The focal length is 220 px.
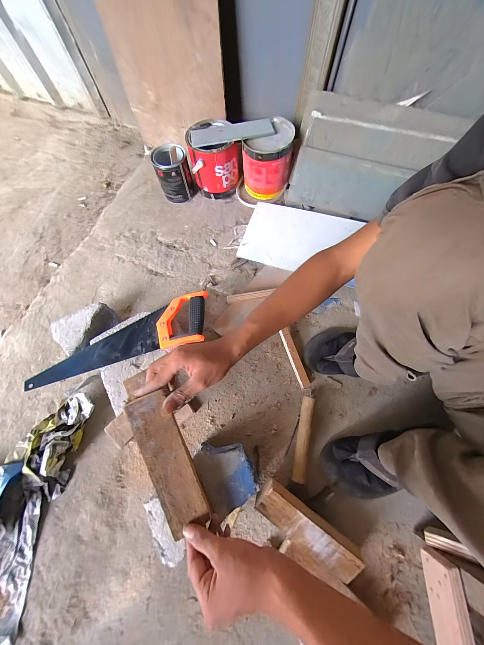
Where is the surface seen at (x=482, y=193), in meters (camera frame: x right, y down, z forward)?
(0.159, -0.086, 0.143)

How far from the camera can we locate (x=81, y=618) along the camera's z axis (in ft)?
1.301

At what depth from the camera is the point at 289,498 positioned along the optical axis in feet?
1.311

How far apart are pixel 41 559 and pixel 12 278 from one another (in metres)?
0.763

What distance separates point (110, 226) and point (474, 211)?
2.818 ft

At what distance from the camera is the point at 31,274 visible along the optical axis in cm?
71.6

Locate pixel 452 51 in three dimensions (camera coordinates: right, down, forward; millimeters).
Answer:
(484, -622, 497)

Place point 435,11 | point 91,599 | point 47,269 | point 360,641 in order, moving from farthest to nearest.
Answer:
point 47,269
point 435,11
point 91,599
point 360,641

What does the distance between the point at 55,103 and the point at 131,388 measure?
1422 mm

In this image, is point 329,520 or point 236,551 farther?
point 329,520

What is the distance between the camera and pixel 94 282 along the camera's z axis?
0.649 m

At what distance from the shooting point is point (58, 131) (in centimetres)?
97.0

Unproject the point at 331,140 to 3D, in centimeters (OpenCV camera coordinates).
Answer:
(26.0, -52.7, 62.6)

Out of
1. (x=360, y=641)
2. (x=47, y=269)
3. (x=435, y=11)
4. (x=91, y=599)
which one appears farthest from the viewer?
(x=47, y=269)

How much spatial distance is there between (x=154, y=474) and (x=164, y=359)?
0.152m

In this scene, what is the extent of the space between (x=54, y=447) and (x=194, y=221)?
0.694 meters

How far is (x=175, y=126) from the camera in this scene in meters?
0.765

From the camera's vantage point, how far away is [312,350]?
1.780ft

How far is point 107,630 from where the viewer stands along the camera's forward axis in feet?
1.275

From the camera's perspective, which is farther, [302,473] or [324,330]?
[324,330]

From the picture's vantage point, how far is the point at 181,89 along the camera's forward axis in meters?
0.674

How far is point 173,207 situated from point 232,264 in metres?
0.317

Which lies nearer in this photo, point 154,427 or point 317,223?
point 154,427
